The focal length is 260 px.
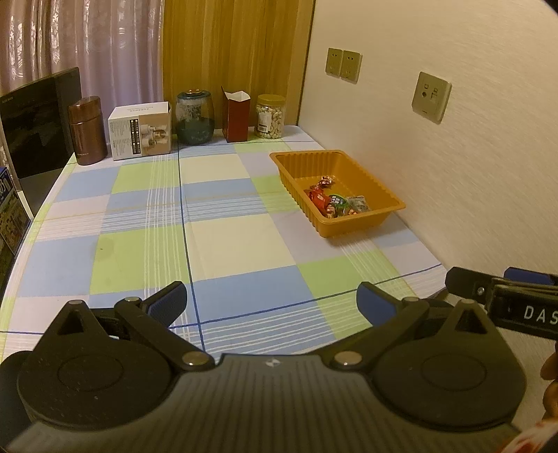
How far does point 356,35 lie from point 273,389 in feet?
2.575

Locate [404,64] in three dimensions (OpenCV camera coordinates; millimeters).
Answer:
(296, -348, 450)

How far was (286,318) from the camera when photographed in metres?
0.352

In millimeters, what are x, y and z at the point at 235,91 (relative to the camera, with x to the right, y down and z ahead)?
(-124, -444, 820)

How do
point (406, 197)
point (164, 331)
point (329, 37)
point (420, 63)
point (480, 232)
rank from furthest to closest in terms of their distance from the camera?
point (329, 37) > point (406, 197) > point (420, 63) > point (480, 232) > point (164, 331)

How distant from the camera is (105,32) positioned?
40.16 inches

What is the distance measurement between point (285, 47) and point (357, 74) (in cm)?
32.2

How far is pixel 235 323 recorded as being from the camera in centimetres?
33.9

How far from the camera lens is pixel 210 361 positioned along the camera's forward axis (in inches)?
2.35

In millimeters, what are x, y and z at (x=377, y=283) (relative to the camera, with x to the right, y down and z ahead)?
(182, 107, 412)

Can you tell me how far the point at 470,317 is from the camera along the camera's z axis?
7.3 cm

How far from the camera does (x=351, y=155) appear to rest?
2.344ft

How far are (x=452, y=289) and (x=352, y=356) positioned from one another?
0.133 m

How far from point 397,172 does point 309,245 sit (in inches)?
11.23

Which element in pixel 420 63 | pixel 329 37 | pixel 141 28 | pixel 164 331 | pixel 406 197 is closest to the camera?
pixel 164 331

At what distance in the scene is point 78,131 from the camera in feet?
1.873

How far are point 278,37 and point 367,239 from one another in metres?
0.724

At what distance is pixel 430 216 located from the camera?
1.571 ft

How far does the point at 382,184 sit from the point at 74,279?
0.649m

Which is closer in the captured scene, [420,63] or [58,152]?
[420,63]

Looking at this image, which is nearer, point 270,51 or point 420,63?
point 420,63

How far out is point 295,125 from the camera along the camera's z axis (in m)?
0.982

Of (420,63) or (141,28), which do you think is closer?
(420,63)
